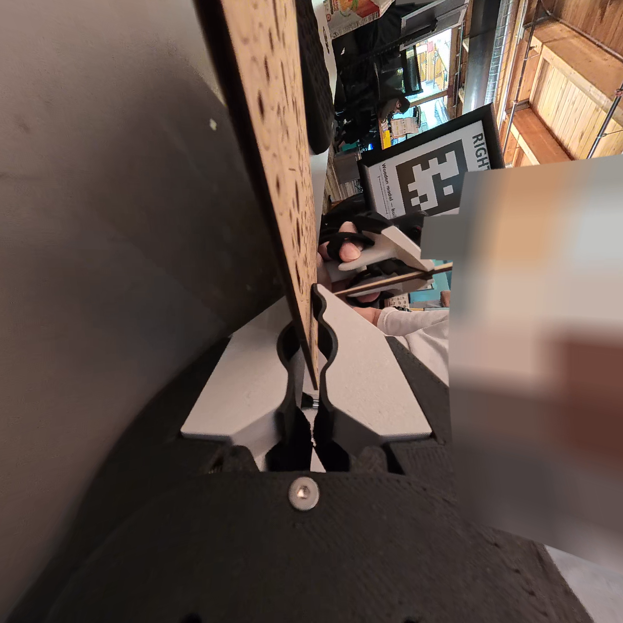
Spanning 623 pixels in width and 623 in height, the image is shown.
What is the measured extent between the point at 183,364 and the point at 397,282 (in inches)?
5.88

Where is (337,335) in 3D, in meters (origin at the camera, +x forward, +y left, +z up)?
(0.096, -0.010, -0.009)

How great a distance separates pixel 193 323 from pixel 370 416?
0.069 meters

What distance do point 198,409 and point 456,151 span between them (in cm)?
78.2

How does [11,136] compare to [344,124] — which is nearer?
[11,136]

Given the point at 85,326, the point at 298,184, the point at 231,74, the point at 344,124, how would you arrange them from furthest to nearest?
the point at 344,124 → the point at 298,184 → the point at 85,326 → the point at 231,74

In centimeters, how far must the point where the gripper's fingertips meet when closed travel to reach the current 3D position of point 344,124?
468.9

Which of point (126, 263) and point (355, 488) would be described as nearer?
point (355, 488)

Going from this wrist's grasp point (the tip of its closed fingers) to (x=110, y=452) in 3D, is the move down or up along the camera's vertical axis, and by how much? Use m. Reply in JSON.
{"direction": "down", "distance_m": 0.050}

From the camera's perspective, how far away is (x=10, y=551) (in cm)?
4.8

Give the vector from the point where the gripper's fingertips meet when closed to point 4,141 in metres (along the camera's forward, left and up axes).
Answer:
(-0.099, 0.062, 0.021)

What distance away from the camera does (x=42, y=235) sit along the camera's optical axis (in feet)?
0.190

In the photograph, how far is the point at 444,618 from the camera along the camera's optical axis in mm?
37

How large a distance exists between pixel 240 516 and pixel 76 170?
0.088m

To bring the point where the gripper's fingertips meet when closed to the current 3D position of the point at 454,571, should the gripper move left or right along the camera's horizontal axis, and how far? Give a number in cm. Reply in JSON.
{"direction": "right", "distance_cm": 2.3}

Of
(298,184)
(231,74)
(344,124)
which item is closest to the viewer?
(231,74)

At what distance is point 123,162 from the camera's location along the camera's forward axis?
0.254ft

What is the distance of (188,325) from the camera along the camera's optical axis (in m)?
0.094

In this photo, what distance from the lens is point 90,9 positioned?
7.3 cm

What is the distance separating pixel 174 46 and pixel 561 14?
7.201m

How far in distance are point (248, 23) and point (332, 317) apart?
83mm

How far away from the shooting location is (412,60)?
1.759 metres

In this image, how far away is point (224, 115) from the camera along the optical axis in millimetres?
131

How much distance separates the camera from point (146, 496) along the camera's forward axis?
5.3 centimetres

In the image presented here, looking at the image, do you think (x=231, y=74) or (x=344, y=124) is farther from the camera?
(x=344, y=124)

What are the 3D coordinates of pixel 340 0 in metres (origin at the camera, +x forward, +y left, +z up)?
(0.581, -0.065, 0.692)

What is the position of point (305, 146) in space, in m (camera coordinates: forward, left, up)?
(0.144, 0.003, 0.091)
